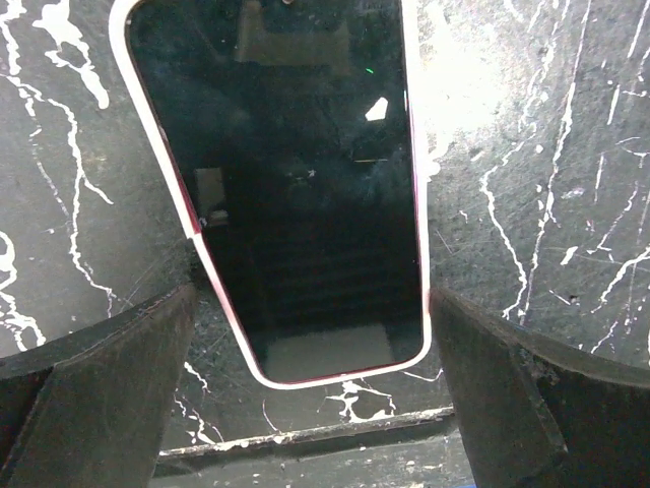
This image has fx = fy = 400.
What's the length of the vector from the phone seen at x=285, y=183 to the spot at pixel x=65, y=163?
7.0cm
20cm: is the phone seen at x=285, y=183 farther than that from the camera? Return a boolean.
False
Tell me the distance between the camera and the spot at pixel x=640, y=293.
17.3cm
